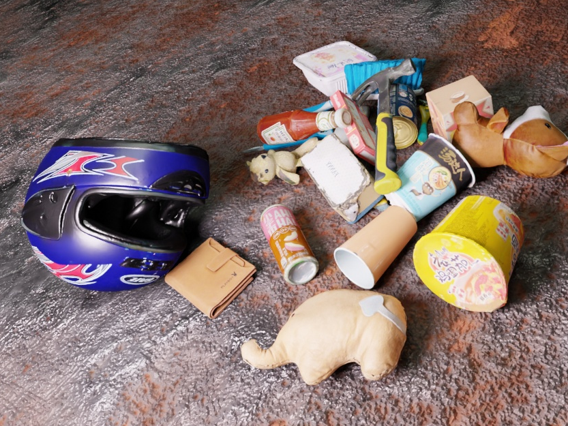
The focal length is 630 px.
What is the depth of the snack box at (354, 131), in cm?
114.8
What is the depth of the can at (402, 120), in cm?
117.2
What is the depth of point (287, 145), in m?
1.230
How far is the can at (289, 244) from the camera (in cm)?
101.4
